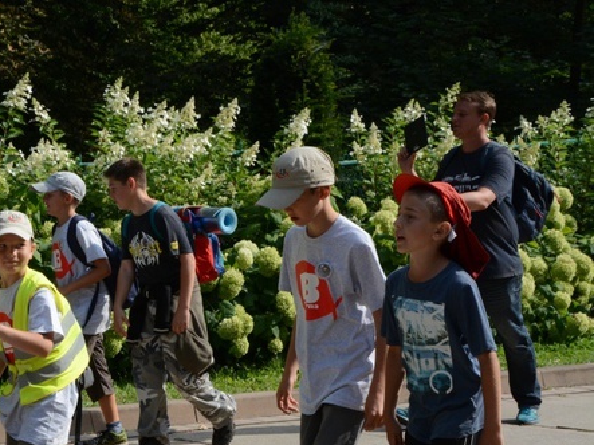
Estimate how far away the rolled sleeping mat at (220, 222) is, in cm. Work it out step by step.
Edges: (197, 215), (237, 215)
Physical span ≈ 25.2 cm
Span in the image = 237 - 197 = 40 px
Focal length ≈ 2960 px
Depth = focal length · physical span / span in the image = 2960 · 25.2 / 40 = 1864.8 cm
